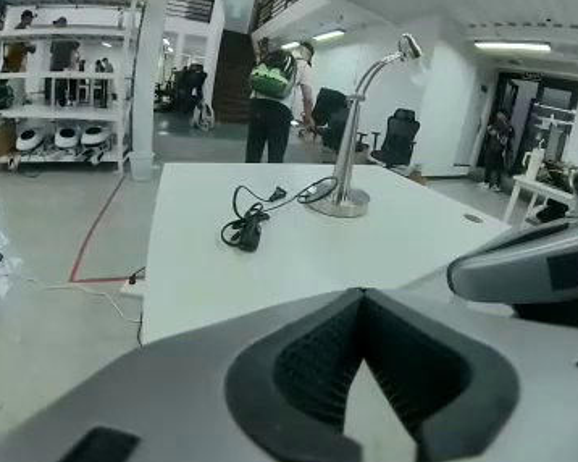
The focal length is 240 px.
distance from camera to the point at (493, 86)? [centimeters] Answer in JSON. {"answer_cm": 324}
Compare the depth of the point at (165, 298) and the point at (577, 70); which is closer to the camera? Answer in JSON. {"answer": "point at (165, 298)"}
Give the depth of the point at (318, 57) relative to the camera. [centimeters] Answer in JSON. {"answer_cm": 430}
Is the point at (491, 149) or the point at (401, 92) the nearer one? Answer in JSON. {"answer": "point at (401, 92)"}
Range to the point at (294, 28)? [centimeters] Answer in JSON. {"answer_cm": 394}
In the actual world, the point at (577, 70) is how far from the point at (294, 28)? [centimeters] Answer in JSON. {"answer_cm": 568}
